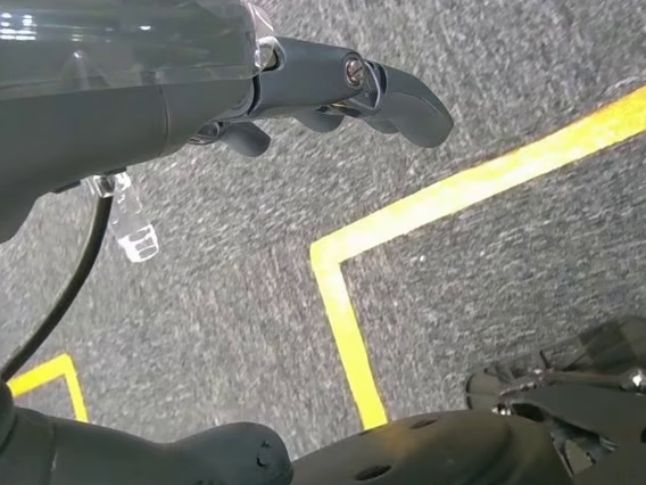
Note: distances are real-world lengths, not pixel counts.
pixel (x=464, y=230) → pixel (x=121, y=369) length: 44.4 cm
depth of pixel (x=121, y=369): 58.1 cm
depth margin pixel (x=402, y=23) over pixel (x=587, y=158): 5.4 cm
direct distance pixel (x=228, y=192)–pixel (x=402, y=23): 21.1 cm
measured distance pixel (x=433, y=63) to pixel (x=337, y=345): 23.0 cm
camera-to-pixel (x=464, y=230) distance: 34.3 cm
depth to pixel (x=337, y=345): 41.1 cm
